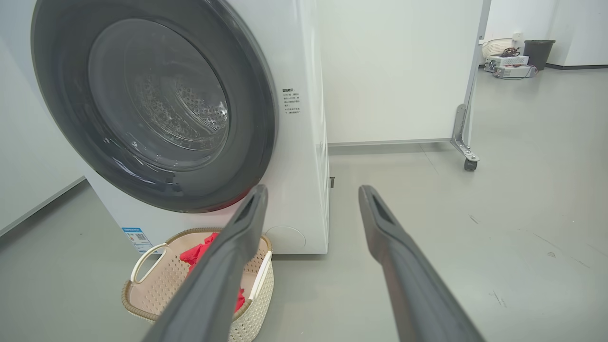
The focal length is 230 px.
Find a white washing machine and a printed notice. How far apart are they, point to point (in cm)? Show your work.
White washing machine: pixel (180, 84), depth ≈ 44.4 cm
Printed notice: pixel (290, 95), depth ≈ 40.1 cm
Offset across the image ≈ 21.8 cm
Depth offset = 44.4 - 40.1 = 4.3 cm
Straight-line distance = √(offset across the image² + depth offset²) = √(21.8² + 4.3²) = 22.2 cm
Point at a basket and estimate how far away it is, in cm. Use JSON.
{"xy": [148, 292], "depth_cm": 49.1}
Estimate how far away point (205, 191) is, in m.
0.48
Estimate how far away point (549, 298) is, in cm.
47.5
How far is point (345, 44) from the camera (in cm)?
88.4
